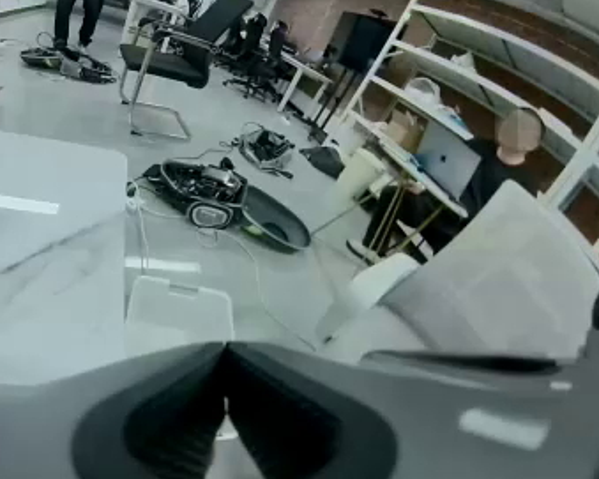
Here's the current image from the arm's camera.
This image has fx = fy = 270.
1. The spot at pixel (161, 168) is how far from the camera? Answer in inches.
40.0
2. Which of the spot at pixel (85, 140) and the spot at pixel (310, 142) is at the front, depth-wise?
spot at pixel (85, 140)
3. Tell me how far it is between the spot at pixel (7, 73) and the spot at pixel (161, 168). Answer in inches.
61.8
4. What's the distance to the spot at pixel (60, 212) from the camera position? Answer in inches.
12.0
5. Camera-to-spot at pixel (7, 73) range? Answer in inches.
34.8
